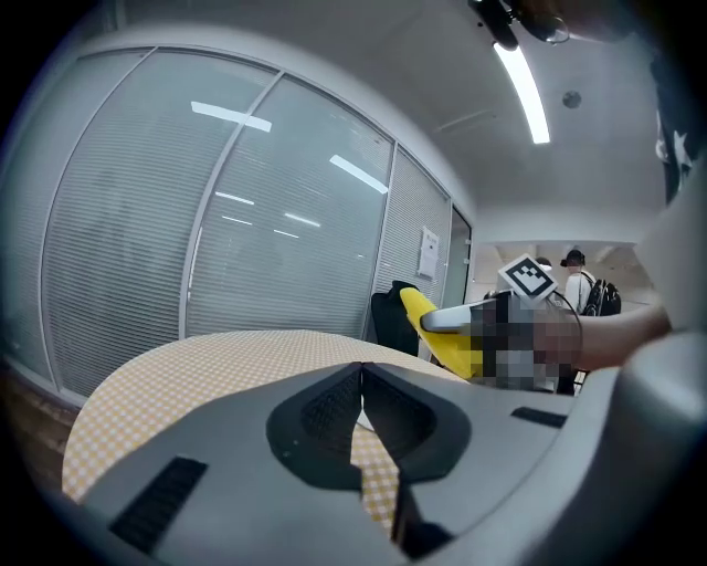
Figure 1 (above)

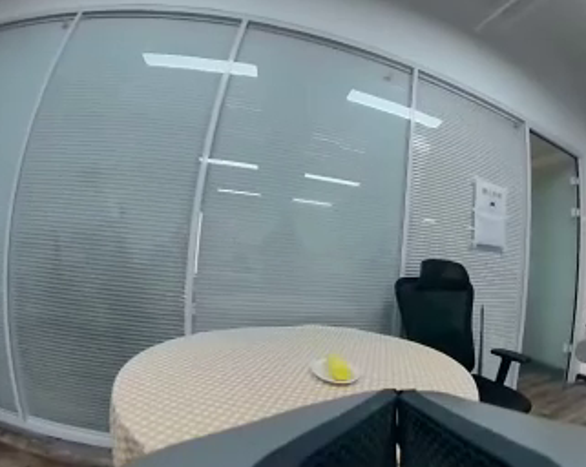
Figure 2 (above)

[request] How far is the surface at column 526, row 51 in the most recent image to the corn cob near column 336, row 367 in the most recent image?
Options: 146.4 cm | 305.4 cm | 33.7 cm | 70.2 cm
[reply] 305.4 cm
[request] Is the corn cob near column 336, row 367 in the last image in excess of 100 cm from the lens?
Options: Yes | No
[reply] No
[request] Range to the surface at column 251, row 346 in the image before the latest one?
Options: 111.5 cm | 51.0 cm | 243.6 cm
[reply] 51.0 cm
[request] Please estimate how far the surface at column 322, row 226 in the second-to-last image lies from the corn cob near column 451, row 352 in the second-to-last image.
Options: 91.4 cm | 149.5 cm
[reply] 91.4 cm
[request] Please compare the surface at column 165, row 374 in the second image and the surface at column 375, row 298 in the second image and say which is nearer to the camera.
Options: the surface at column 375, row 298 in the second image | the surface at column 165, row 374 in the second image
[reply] the surface at column 165, row 374 in the second image
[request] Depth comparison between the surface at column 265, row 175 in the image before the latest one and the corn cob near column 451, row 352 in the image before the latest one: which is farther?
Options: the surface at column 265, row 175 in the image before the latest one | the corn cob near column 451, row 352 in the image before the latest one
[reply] the surface at column 265, row 175 in the image before the latest one
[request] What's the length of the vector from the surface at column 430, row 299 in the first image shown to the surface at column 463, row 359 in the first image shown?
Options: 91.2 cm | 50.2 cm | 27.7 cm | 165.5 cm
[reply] 165.5 cm
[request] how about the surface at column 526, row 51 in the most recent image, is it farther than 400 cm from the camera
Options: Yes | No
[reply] No
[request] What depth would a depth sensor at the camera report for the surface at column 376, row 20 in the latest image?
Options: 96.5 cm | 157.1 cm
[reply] 157.1 cm
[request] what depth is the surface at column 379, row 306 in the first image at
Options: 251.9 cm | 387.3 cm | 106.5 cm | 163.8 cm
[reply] 106.5 cm
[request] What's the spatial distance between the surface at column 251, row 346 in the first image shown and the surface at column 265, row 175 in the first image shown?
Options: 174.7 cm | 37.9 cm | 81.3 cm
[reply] 81.3 cm
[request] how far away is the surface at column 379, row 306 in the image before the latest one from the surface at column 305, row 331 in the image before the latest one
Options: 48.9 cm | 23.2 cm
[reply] 48.9 cm
